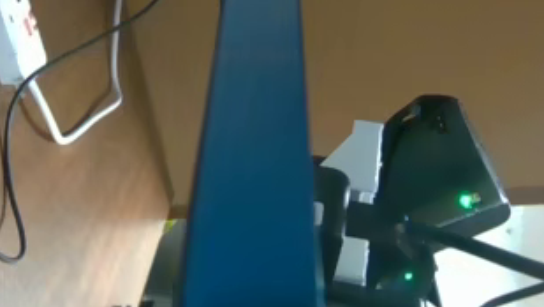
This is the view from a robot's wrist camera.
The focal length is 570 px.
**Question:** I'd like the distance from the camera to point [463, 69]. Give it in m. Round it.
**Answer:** Close to 0.88 metres.

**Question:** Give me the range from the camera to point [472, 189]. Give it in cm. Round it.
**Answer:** 26 centimetres, roughly.

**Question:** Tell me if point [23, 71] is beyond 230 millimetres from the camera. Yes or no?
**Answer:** Yes.

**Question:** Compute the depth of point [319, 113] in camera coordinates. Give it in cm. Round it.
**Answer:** I'd estimate 93 centimetres.

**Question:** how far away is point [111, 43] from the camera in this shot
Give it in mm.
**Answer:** Approximately 808 millimetres.

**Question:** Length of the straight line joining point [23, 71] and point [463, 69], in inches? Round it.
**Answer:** The distance is about 25 inches.

